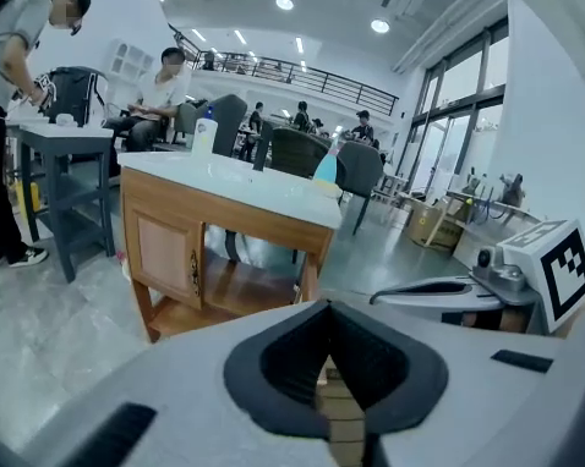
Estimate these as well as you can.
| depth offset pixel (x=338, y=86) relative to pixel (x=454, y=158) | 2.2 metres. |
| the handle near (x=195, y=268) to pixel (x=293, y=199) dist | 0.3 metres. |
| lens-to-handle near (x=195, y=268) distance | 0.5 metres. |
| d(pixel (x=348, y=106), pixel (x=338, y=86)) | 0.8 metres. |
